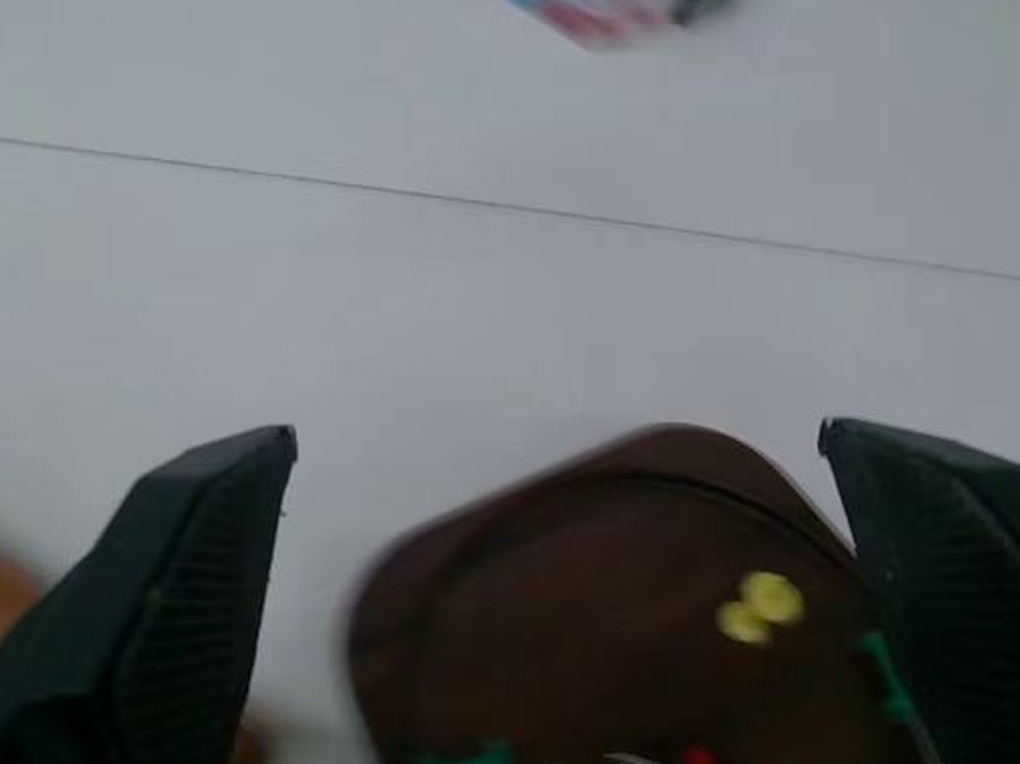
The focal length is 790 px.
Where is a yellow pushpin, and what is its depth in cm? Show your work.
Location: (768, 596)
Edge pixels: (742, 597), (800, 597)
Apparent size = 800 − 742 = 58 px
Actual size ≈ 1.2 cm
Depth = focal length × actual size / apparent size = 790 × 1.2 / 58 = 16.3 cm
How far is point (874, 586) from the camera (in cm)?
9.2
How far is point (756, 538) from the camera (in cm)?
17.3
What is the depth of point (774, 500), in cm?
17.8
